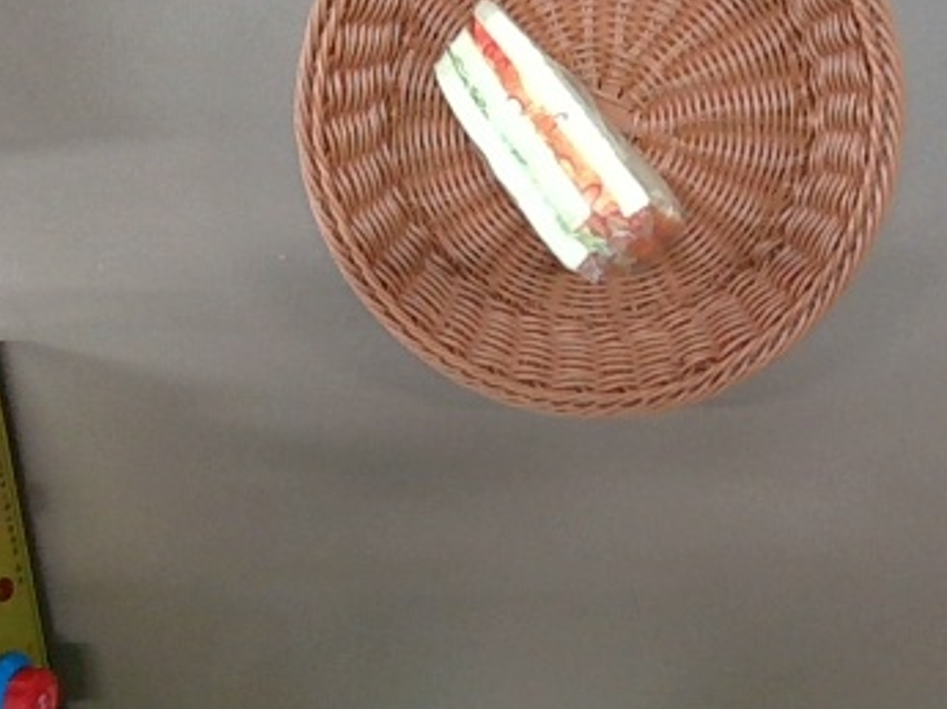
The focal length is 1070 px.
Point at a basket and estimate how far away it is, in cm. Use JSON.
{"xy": [794, 221], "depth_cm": 55.8}
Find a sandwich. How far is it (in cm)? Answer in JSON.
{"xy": [553, 138], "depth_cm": 47.4}
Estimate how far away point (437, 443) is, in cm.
63.3
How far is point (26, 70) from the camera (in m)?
0.563
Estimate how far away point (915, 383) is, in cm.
61.4
